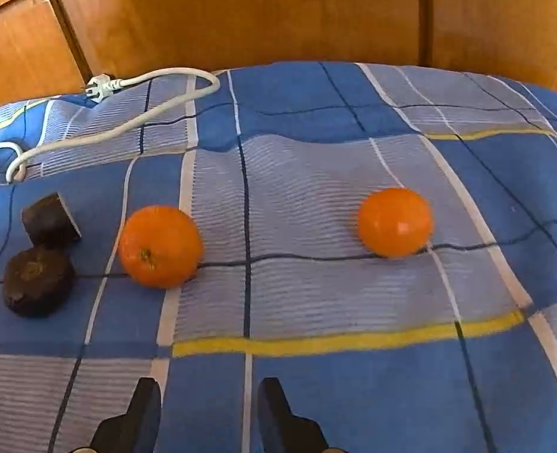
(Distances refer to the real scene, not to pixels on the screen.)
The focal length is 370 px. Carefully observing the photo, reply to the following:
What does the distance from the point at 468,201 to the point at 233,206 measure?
141 mm

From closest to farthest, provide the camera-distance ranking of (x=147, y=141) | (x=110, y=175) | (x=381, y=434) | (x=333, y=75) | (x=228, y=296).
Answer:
(x=381, y=434) → (x=228, y=296) → (x=110, y=175) → (x=147, y=141) → (x=333, y=75)

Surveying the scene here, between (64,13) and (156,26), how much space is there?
107mm

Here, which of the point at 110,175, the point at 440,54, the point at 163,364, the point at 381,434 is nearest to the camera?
the point at 381,434

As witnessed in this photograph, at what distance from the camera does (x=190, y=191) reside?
218 millimetres

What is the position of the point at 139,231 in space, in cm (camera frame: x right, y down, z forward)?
(-6.1, 0.1, 15.3)

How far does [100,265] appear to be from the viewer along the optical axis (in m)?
0.181

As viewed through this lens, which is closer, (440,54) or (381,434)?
(381,434)

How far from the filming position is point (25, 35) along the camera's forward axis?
11.91 inches

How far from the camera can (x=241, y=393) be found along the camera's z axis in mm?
126

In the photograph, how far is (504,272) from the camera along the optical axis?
16.1 cm

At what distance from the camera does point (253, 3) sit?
0.334 m

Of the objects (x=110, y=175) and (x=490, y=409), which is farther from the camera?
(x=110, y=175)

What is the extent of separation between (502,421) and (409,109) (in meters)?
0.247

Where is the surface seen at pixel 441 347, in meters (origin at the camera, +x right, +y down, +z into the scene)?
(0.071, 0.047, 0.136)

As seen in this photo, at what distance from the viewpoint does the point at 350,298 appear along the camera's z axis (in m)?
0.157

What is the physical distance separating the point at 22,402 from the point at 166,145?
0.203m

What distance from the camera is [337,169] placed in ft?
0.743

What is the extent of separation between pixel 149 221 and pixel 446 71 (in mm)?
370

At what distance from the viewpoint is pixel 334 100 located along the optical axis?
0.296 m

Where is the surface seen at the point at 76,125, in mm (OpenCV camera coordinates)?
(-190, -107, 311)

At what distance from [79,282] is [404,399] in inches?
6.65

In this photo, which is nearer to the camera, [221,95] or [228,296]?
[228,296]
